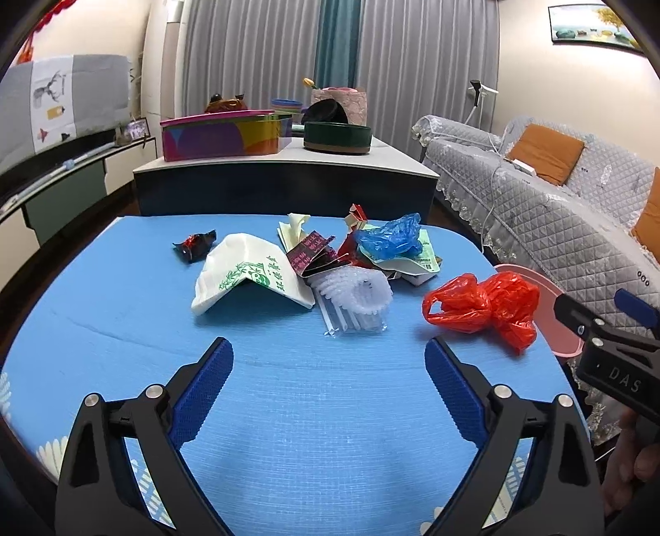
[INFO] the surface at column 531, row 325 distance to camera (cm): 19.5
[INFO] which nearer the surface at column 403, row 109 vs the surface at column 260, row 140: surface at column 260, row 140
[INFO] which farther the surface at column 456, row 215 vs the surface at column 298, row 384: surface at column 456, row 215
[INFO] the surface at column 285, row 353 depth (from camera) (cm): 20.8
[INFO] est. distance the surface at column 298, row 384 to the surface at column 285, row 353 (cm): 3.3
